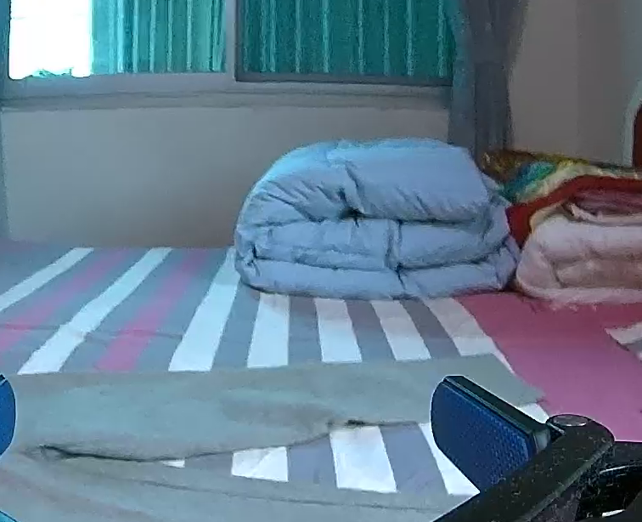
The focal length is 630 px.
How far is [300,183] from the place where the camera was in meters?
1.24

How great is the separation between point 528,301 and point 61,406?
0.87m

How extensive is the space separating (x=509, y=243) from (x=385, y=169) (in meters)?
0.29

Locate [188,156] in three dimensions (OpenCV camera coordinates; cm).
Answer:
(-44.1, -34.8, 205.6)

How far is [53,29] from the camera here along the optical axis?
79.28 inches

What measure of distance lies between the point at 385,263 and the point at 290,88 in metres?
1.04

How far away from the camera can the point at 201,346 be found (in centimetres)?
93.5

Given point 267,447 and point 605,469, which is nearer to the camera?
point 605,469

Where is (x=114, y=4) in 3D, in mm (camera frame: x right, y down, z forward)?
(-712, -907, 2013)

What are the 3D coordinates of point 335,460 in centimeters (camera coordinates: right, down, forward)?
(1.8, 20.5, 63.0)

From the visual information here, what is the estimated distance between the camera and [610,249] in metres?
1.16

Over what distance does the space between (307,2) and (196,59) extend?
1.441 ft

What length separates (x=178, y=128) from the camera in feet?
6.70

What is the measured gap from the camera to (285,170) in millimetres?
1287

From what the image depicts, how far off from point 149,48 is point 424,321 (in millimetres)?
1507

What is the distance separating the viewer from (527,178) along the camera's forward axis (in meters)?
1.33

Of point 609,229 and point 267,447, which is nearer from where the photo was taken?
point 267,447

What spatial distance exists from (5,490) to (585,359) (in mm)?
798

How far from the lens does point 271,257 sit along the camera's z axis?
1.24 meters

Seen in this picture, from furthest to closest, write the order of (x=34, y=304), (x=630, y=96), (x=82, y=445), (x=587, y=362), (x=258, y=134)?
(x=258, y=134), (x=630, y=96), (x=34, y=304), (x=587, y=362), (x=82, y=445)

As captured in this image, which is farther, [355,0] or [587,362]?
[355,0]

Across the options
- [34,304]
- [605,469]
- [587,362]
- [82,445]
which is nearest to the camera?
[605,469]

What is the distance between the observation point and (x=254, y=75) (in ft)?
6.88
